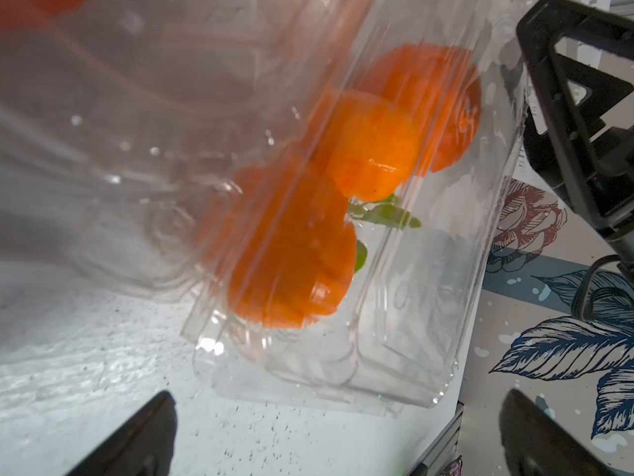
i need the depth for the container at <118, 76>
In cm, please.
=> Approximately 11.1 centimetres.
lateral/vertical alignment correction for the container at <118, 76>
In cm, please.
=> Left: 7.4 centimetres and up: 7.8 centimetres.
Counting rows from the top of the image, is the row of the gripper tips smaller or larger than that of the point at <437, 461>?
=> Smaller.
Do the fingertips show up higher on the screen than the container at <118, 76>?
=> No.
